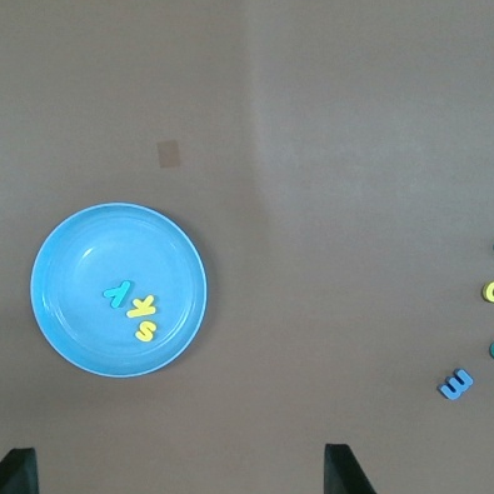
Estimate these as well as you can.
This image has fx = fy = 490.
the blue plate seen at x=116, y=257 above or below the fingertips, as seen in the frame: above
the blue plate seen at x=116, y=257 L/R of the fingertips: left
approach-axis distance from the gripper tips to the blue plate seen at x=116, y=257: 400 mm
